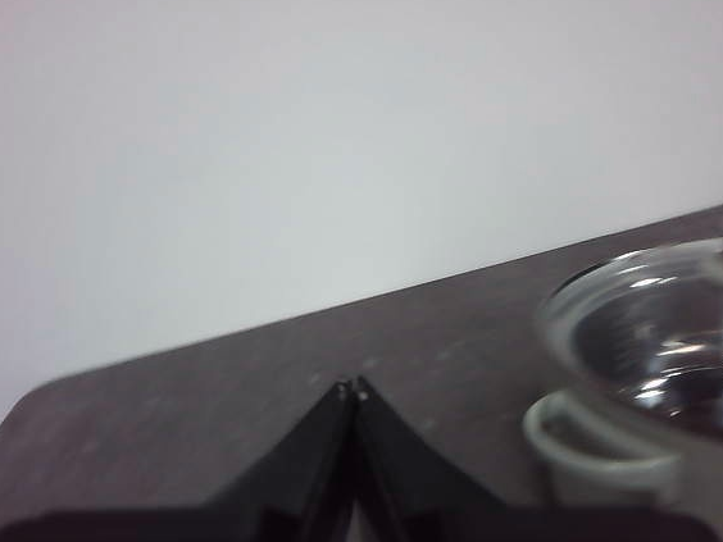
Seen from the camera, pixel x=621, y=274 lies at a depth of 41 centimeters.
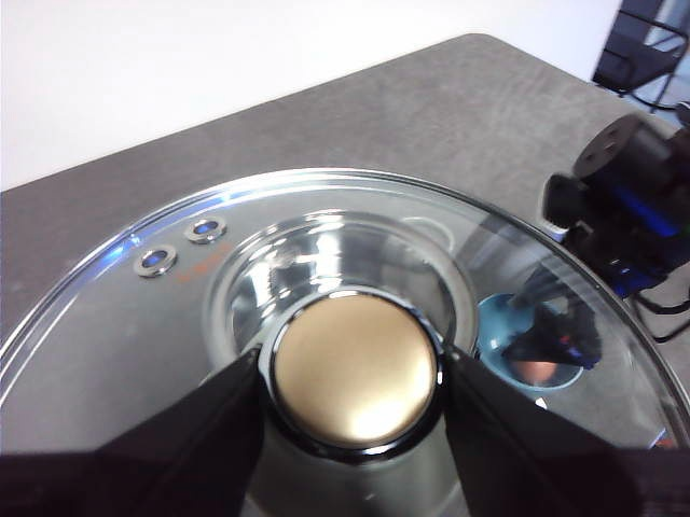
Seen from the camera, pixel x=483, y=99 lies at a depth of 95 centimeters.
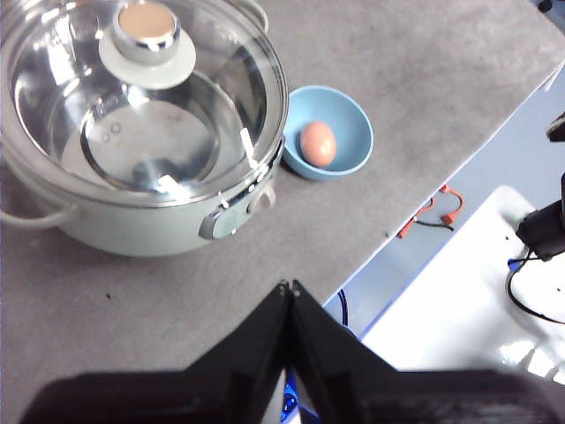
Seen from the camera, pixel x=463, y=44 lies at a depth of 68 centimeters.
